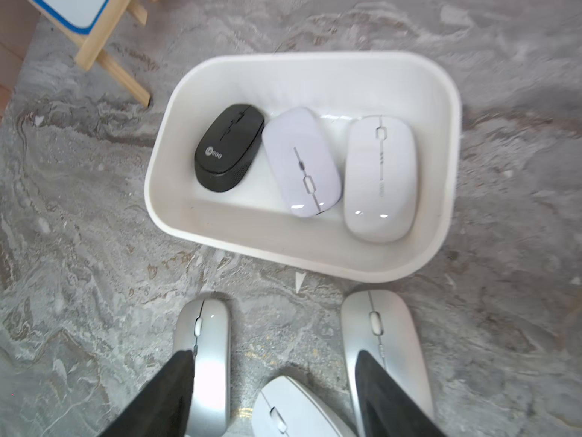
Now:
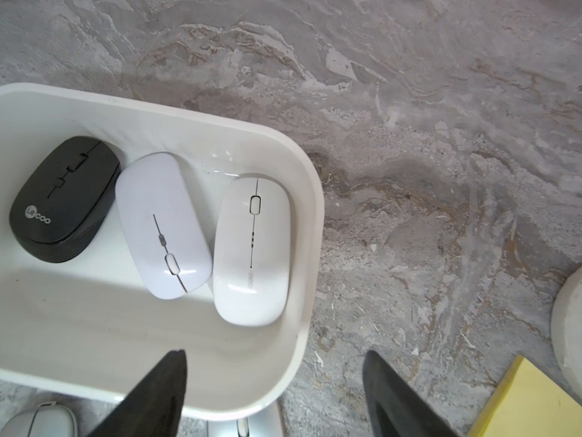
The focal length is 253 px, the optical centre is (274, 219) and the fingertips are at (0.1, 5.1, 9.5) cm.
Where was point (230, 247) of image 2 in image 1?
[359, 169]
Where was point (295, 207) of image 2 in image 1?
[418, 135]
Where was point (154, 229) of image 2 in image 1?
[295, 158]
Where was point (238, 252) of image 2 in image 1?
[368, 171]
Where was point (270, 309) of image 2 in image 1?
[398, 224]
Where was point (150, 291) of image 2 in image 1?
[289, 210]
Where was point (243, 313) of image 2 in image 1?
[373, 225]
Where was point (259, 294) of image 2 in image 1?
[388, 205]
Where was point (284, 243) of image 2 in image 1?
[411, 162]
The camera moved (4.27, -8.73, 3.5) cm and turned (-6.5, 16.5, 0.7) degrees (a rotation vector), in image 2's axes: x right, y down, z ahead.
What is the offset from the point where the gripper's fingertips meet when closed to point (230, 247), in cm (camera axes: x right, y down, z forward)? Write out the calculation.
Same point in image 1: (359, 169)
Lens distortion: small
Corrected for the turn = (359, 169) rotated by (6.5, -16.5, -0.7) degrees = (284, 141)
Shift in y = 141 − 247 = -106 px
Pixels from centre = 141 − 219 = -78 px
Depth = (focal length × move down − pixels from centre × move ahead) ÷ shift = (253 × (-8.73) − (-78) × 3.5) ÷ (-106) = (-2208.69 − (-273)) ÷ (-106) = -1935.69 ÷ (-106) = 18.3 cm
Right of the camera = (x − centre x) × depth ÷ focal length = (230 − 274) × 18.3 ÷ 253 = -3.2 cm
Down from the camera = (y − centre y) × depth ÷ focal length = (247 − 219) × 18.3 ÷ 253 = 2.0 cm
From the fingertips = (right, down, depth) − fingertips = (-3.2, 2.0, 18.3) − (0.1, 5.1, 9.5) = (-3.3, -3.1, 8.8) cm
Between the fingers? no
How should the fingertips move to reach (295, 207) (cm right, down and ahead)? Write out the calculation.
Same point in image 1: (418, 135)
Lens distortion: small
Corrected for the turn = (418, 135) rotated by (6.5, -16.5, -0.7) degrees = (336, 112)
Shift in y = 112 − 207 = -95 px
Pixels from centre = 112 − 219 = -107 px
Depth = (focal length × move down − pixels from centre × move ahead) ÷ shift = (253 × (-8.73) − (-107) × 3.5) ÷ (-95) = (-2208.69 − (-374.5)) ÷ (-95) = -1834.19 ÷ (-95) = 19.3 cm
Right of the camera = (x − centre x) × depth ÷ focal length = (295 − 274) × 19.3 ÷ 253 = 1.6 cm
Down from the camera = (y − centre y) × depth ÷ focal length = (207 − 219) × 19.3 ÷ 253 = -0.9 cm
From the fingertips = (right, down, depth) − fingertips = (1.6, -0.9, 19.3) − (0.1, 5.1, 9.5) = (1.5, -6.0, 9.8) cm
Between the fingers? no
